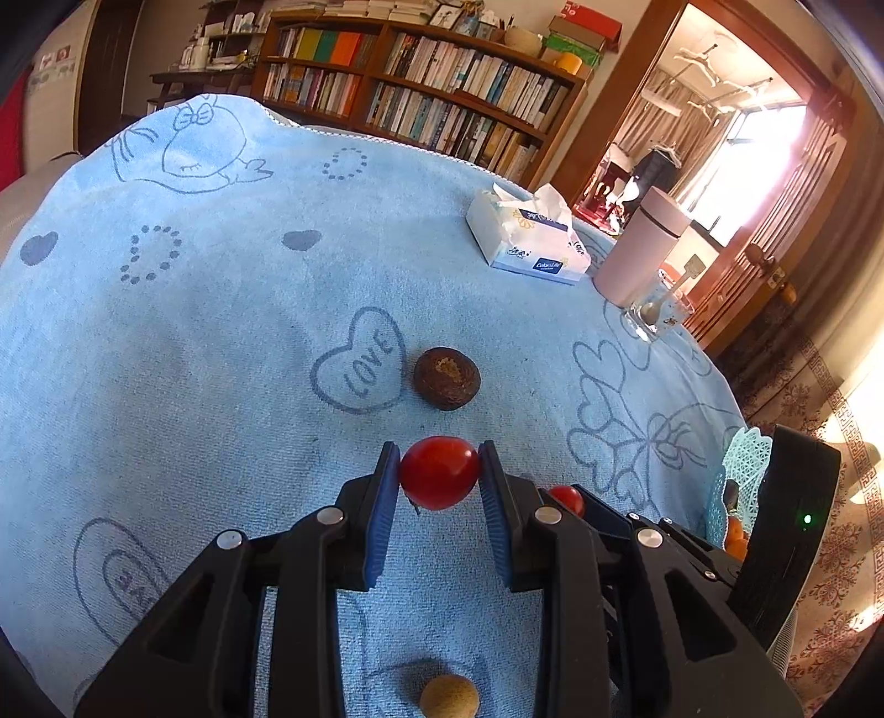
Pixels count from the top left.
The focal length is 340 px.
Q1. What's the minimum gripper opening that fits around the dark brown round fruit at pixel [446, 379]? Roughly is fine.
A1. I'd put it at 4 centimeters.

Q2. Give me the direct distance from the bookshelf at pixel [419, 83] to the dark brown round fruit at pixel [446, 379]. Roughly is fine.
A2. They're about 140 centimeters apart.

Q3. The red cherry tomato at pixel [438, 471] vs the blue towel at pixel [220, 309], which is nearer the lens?
A3. Closer: the red cherry tomato

Q4. The bookshelf at pixel [419, 83] or the dark brown round fruit at pixel [446, 379], which one's closer?
A4. Should be the dark brown round fruit.

